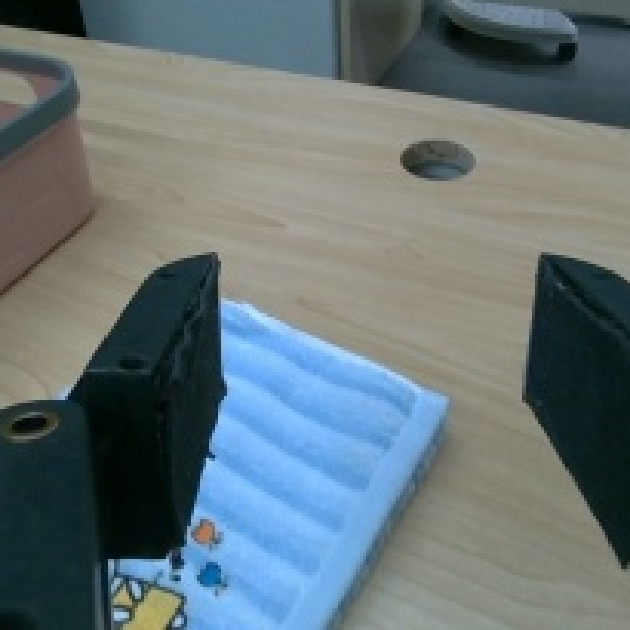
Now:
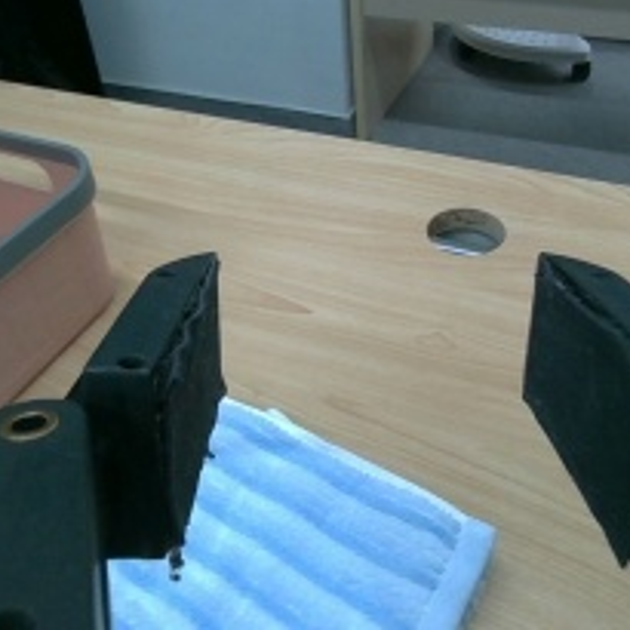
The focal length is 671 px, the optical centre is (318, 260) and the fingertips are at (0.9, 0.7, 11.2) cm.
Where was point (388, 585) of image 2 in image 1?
[346, 447]
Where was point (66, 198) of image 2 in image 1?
[49, 102]
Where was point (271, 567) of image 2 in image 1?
[238, 435]
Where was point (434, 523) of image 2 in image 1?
[392, 394]
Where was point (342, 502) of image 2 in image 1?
[307, 380]
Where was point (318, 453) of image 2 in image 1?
[286, 338]
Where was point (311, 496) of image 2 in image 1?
[279, 375]
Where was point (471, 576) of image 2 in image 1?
[424, 438]
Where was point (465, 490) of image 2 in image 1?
[424, 376]
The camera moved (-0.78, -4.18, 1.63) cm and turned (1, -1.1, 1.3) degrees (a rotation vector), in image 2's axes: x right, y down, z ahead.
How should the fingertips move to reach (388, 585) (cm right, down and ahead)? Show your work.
Match in image 1: (346, 447)
Lens distortion: small
With the camera's turn undone = (346, 447) rotated by (-1, 1.1, -1.3) degrees = (363, 459)
Shift in y = 459 − 585 = -126 px
Pixels from centre = 459 − 260 = 199 px
Depth = (focal length × move down − pixels from centre × move ahead) / shift = (671 × (-4.18) − 199 × 1.63) / (-126) = (-2804.78 − 324.37) / (-126) = -3129.15 / (-126) = 24.8 cm
Right of the camera = (x − centre x) × depth / focal length = (388 − 318) × 24.8 / 671 = 2.6 cm
Down from the camera = (y − centre y) × depth / focal length = (585 − 260) × 24.8 / 671 = 12.0 cm
From the fingertips = (right, down, depth) − fingertips = (2.6, 12.0, 24.8) − (0.9, 0.7, 11.2) = (1.7, 11.3, 13.6) cm
If I closed now, would that point be between the fingertips? no
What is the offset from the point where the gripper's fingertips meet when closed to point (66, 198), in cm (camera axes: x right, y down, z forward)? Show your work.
Match in image 1: (49, 102)
Lens distortion: small
With the camera's turn undone = (49, 102) rotated by (-1, 1.1, -1.3) degrees = (62, 121)
Shift in y = 121 − 198 = -77 px
Pixels from centre = 121 − 260 = -139 px
Depth = (focal length × move down − pixels from centre × move ahead) / shift = (671 × (-4.18) − (-139) × 1.63) / (-77) = (-2804.78 − (-226.57)) / (-77) = -2578.21 / (-77) = 33.5 cm
Right of the camera = (x − centre x) × depth / focal length = (66 − 318) × 33.5 / 671 = -12.6 cm
Down from the camera = (y − centre y) × depth / focal length = (198 − 260) × 33.5 / 671 = -3.1 cm
From the fingertips = (right, down, depth) − fingertips = (-12.6, -3.1, 33.5) − (0.9, 0.7, 11.2) = (-13.5, -3.8, 22.3) cm
If I closed now, would that point be between the fingertips? no
